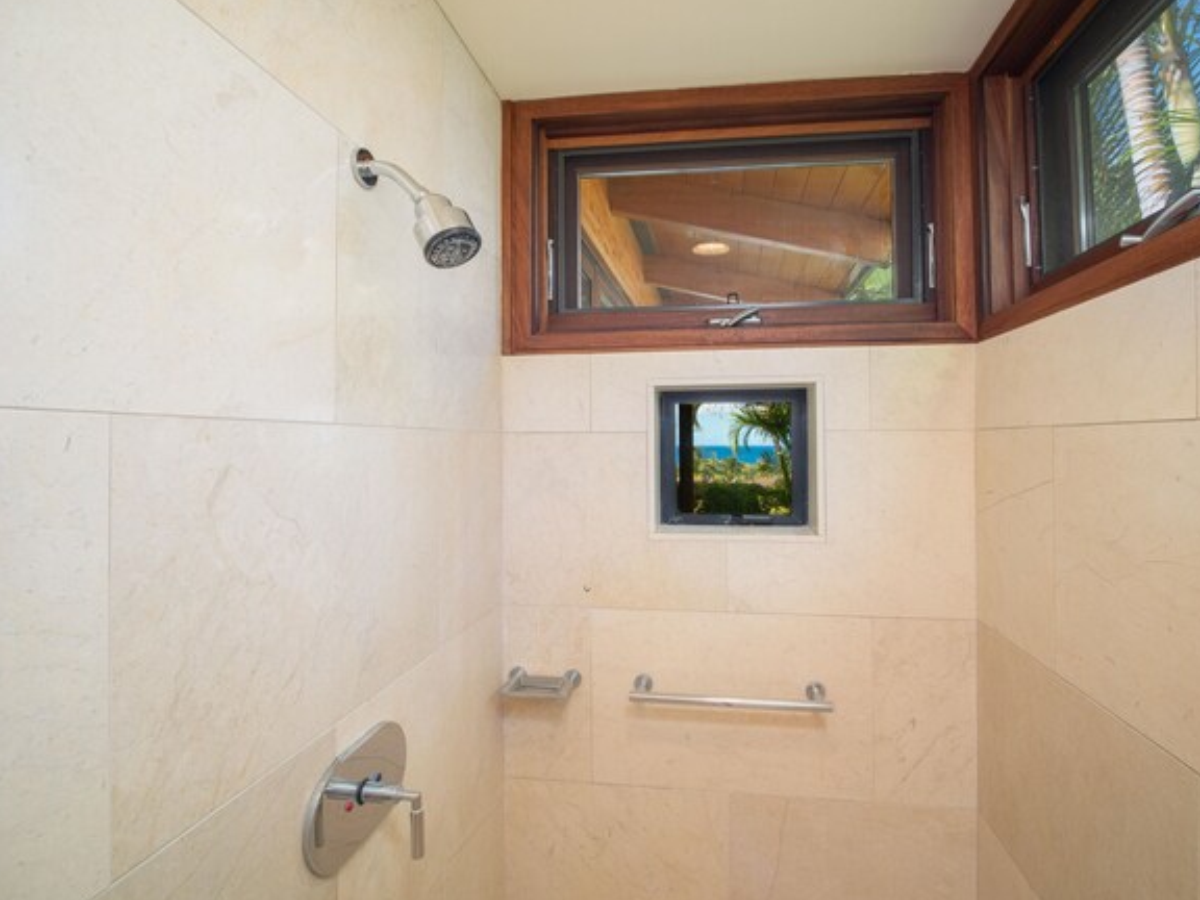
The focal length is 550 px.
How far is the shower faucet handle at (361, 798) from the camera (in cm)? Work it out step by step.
Endpoints: (324, 784), (425, 852)
Actual size ≈ 17.3 cm
Size in the image = √((425 − 324)² + (852 − 784)²) = 122 px
Depth = focal length × actual size ÷ size in the image = 550 × 17.3 ÷ 122 = 78.0 cm
